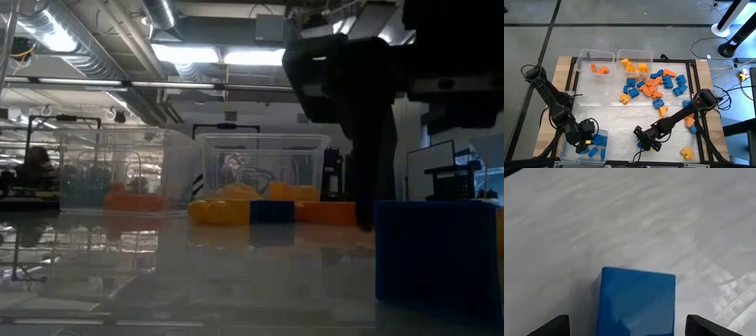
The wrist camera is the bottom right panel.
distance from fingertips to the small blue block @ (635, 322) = 1.4 cm.
